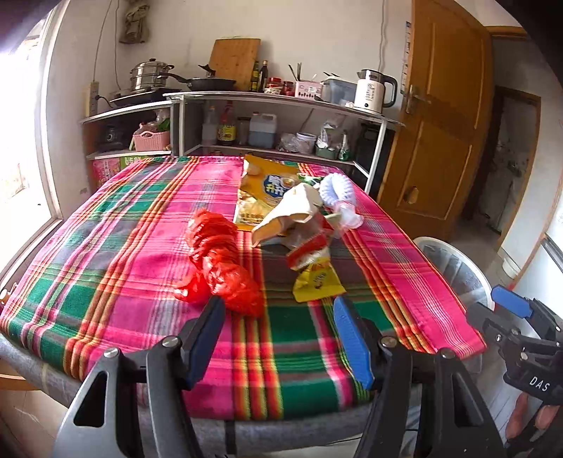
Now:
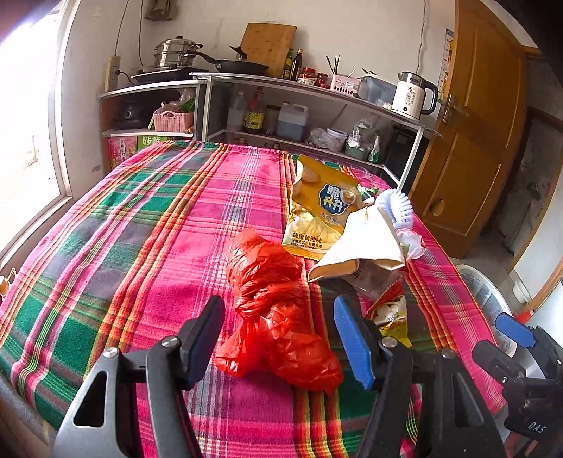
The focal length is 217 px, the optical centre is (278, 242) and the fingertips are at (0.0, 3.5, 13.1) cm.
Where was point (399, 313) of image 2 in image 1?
[320, 258]
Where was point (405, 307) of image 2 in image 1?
[327, 255]
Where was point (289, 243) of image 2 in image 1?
[238, 221]
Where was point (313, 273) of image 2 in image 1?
[254, 239]
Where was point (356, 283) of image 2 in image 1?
[290, 243]
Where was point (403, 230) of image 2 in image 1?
[341, 204]
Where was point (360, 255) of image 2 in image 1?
[278, 215]
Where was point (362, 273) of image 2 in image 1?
[293, 235]
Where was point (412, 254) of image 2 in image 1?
[349, 222]
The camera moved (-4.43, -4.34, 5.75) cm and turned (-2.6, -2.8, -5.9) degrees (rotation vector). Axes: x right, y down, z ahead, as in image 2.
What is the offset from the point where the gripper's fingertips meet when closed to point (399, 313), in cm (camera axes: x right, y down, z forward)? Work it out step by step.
Same point in image 1: (320, 258)
Lens distortion: too large to triangulate
Depth by eye ≈ 13.9 cm
Right of the camera ≈ 9.1 cm
Down from the camera ≈ 5.3 cm
From the fingertips = (right, down, depth) - fingertips = (9.1, 5.3, 13.9) - (0.0, 3.5, 13.1) = (9.1, 1.8, 0.8) cm
Between the fingers? no
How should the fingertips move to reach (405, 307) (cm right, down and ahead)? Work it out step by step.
Same point in image 1: (327, 255)
Lens distortion: too large to triangulate
Depth by eye ≈ 14.6 cm
Right of the camera ≈ 10.1 cm
Down from the camera ≈ 5.2 cm
From the fingertips = (right, down, depth) - fingertips = (10.1, 5.2, 14.6) - (0.0, 3.5, 13.1) = (10.1, 1.7, 1.5) cm
Between the fingers? no
